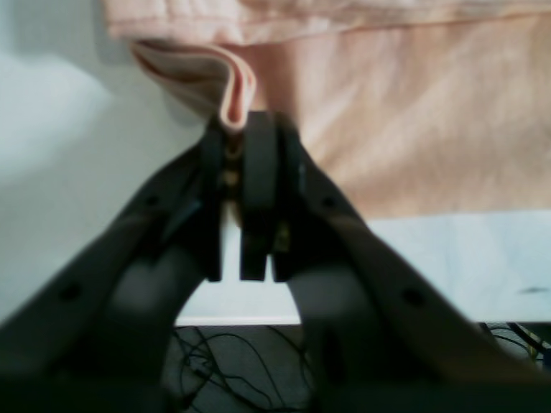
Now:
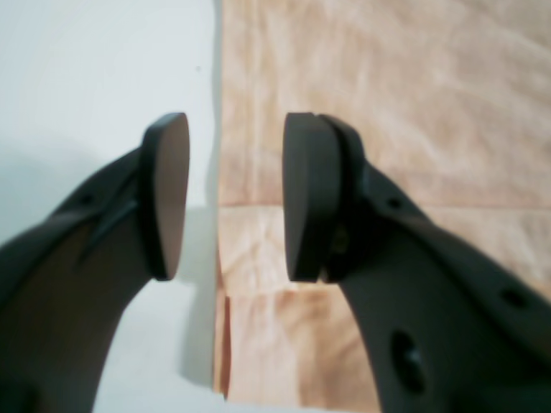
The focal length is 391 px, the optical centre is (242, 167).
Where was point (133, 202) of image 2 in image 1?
on the gripper
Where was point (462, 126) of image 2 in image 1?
out of view
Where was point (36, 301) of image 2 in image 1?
on the gripper
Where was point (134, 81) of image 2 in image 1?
out of view
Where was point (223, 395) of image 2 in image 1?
hidden
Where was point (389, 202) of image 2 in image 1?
on the gripper
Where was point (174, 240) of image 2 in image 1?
moved
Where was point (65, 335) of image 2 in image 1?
on the gripper
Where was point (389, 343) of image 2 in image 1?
on the gripper
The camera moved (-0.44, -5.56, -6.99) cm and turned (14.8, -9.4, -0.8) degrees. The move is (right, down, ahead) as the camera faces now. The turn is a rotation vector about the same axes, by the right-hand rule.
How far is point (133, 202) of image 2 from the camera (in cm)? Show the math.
In image 1: it moves with the camera, so can't triangulate
Estimated depth ~ 8.6 cm
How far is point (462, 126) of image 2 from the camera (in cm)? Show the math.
In image 1: out of view, so can't triangulate
Estimated depth ~ 18.9 cm
